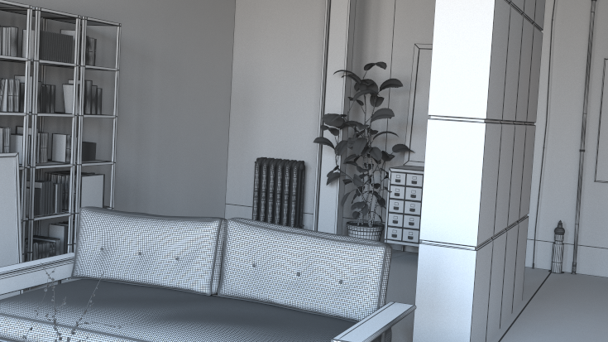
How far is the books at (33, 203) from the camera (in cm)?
606.7
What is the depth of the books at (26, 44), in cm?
589.5
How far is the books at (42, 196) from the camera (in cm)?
613.8
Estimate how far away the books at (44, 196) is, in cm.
616.3
